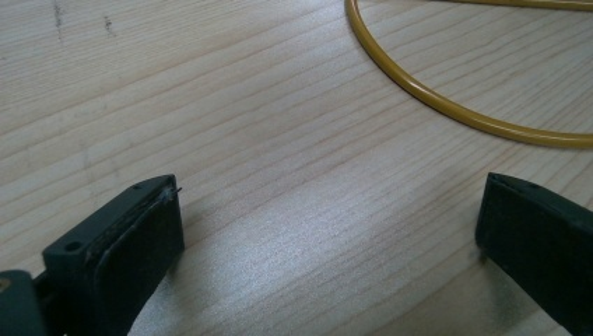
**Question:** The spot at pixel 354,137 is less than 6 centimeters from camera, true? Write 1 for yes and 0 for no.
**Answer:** 0

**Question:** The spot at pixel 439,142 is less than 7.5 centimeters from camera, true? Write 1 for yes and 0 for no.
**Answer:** 0

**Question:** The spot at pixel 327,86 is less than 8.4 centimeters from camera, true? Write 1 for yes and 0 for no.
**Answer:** 0

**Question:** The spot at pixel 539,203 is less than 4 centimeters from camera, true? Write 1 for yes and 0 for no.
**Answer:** 0

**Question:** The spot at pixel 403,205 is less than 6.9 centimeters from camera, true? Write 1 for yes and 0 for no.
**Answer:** 0

